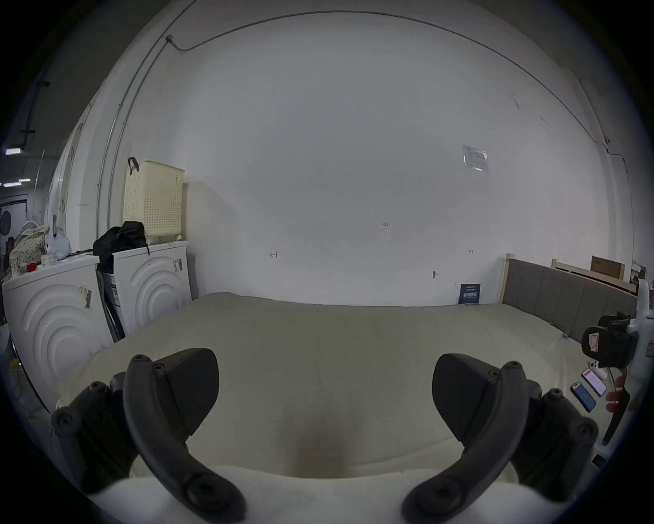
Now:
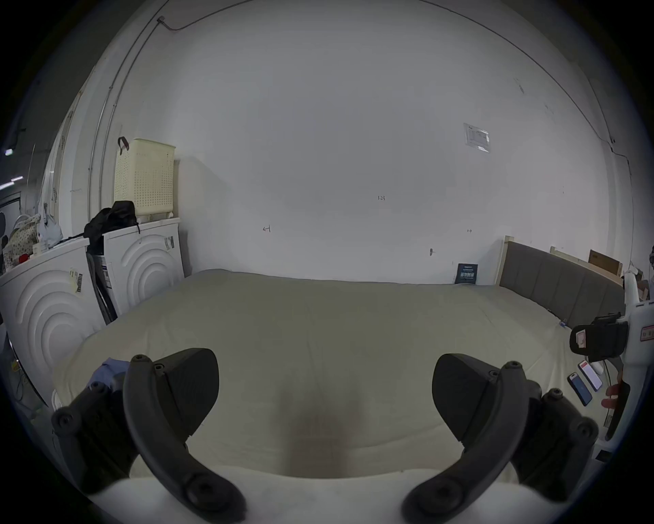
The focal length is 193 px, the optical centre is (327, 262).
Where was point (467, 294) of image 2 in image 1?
[470, 313]
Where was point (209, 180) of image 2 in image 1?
[217, 205]
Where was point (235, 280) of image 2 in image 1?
[242, 304]
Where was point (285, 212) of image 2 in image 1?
[291, 238]
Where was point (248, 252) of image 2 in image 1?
[255, 276]
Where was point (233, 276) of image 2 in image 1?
[239, 299]
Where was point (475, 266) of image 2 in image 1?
[478, 286]
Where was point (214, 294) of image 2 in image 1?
[222, 317]
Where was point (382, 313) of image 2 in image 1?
[385, 336]
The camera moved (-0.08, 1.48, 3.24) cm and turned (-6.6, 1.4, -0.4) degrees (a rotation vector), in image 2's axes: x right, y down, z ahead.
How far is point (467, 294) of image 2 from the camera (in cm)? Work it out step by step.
Match in image 1: (470, 313)
Lens distortion: too large to triangulate
Depth ≈ 86.2 cm
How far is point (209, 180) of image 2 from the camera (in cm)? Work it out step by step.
Match in image 1: (217, 205)
Lens distortion: too large to triangulate
Depth ≈ 100.2 cm
